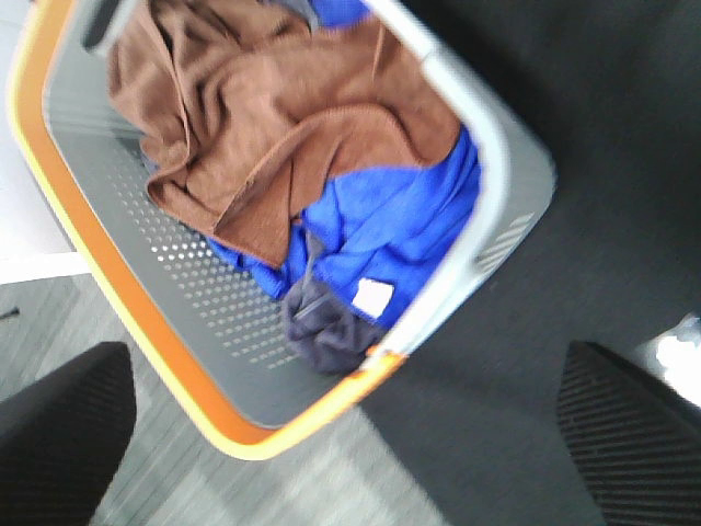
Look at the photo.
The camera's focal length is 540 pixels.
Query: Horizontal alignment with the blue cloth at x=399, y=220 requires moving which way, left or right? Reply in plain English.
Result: Right, as far as I can tell.
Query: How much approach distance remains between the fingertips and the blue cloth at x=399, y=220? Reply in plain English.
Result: I'd say 261 mm.
